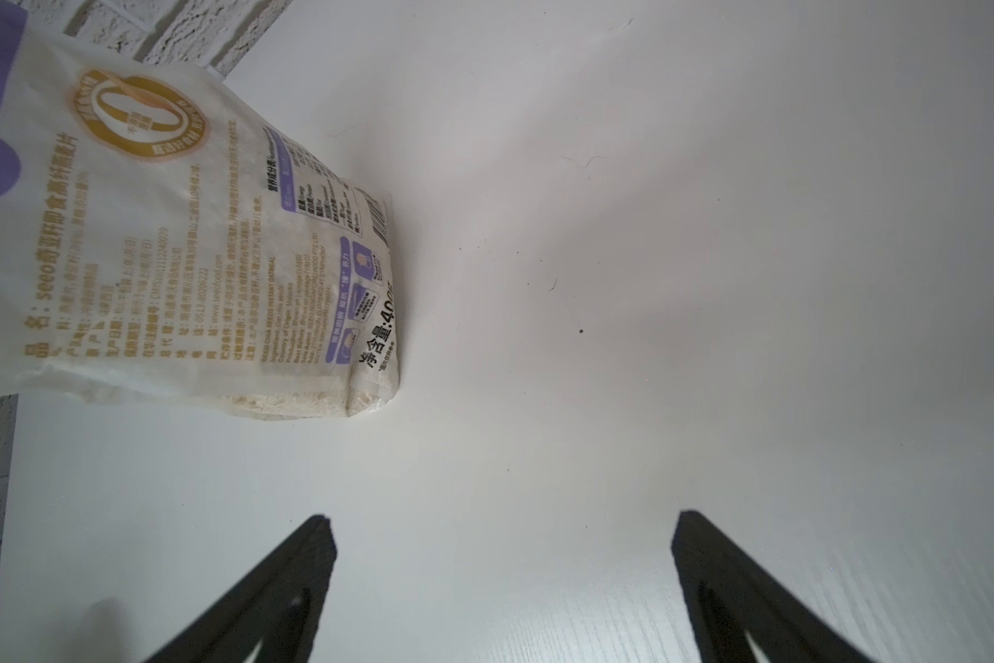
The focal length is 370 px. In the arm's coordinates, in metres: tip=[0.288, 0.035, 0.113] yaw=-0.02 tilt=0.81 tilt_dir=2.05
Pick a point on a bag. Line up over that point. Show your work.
Bag: pixel (195, 258)
Going straight down, the gripper lands at: (605, 481)
Offset right in the image ≈ -0.143 m
Offset up in the image ≈ 0.089 m
Image right, in the arm's axes = (cos(yaw), sin(yaw)) = (cos(-0.02), sin(-0.02)) = (1.000, -0.020)
Image up, in the arm's axes = (-sin(yaw), cos(yaw)) = (0.020, 1.000)
Move = offset right × image right + offset up × image up = -0.143 × (1.000, -0.020) + 0.089 × (0.020, 1.000) = (-0.141, 0.092) m
New position = tip + move = (0.288, 0.035) + (-0.141, 0.092) = (0.147, 0.127) m
Length of the move = √((-0.141)² + 0.092²) = 0.168 m
Already lined up (within 0.02 m)? 0.168 ≥ 0.02, so no
